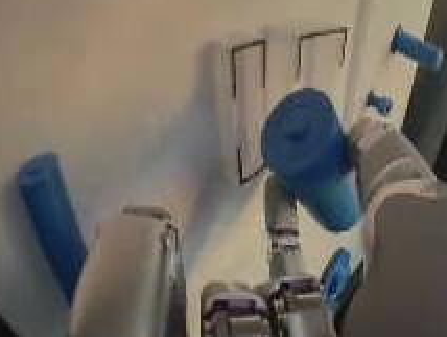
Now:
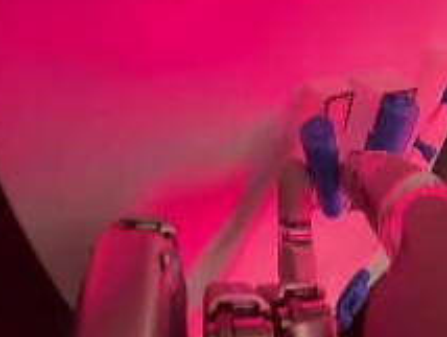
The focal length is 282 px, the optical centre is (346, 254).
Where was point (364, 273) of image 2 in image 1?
[344, 253]
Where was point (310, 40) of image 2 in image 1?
out of view
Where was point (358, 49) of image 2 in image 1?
out of view
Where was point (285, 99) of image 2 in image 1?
[190, 62]
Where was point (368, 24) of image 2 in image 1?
out of view
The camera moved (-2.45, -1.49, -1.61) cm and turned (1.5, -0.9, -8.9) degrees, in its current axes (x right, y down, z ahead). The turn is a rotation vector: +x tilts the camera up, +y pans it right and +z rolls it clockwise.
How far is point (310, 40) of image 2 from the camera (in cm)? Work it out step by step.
Same point in image 1: out of view, so can't triangulate
Depth by eye ≈ 10.2 cm
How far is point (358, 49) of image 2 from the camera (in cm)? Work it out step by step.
Same point in image 1: out of view, so can't triangulate
Depth by eye ≈ 12.7 cm
